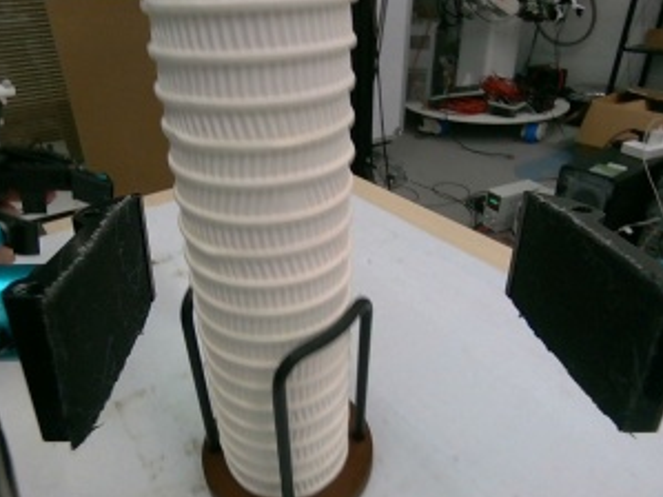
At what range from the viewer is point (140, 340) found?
0.40 m

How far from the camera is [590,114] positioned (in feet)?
8.14

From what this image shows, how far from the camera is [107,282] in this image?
0.08 m

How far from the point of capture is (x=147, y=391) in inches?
13.87

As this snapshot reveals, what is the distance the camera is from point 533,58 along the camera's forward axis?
3.46 metres

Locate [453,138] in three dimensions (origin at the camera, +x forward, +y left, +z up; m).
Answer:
(2.939, -0.720, 0.655)

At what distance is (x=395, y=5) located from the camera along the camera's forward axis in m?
2.64

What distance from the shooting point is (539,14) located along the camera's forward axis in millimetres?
2750

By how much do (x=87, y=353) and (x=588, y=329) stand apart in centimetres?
8.7

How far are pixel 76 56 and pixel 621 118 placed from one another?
236.1cm

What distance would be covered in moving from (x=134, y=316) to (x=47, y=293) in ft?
0.10

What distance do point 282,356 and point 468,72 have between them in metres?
3.19

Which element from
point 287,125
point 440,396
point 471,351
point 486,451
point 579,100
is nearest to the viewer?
point 287,125

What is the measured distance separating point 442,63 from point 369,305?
10.552 ft

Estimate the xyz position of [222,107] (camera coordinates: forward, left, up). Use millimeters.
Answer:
(160, 37, 48)

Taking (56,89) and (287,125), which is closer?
(287,125)

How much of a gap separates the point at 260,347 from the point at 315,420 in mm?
59

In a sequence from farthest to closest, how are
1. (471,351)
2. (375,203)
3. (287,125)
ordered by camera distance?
(375,203)
(471,351)
(287,125)

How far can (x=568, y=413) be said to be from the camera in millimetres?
339

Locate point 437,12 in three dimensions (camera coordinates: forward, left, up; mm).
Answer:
(2982, -642, 1438)

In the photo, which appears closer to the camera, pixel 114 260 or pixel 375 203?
pixel 114 260

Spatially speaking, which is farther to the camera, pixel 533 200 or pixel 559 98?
pixel 559 98

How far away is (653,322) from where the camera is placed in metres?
0.08
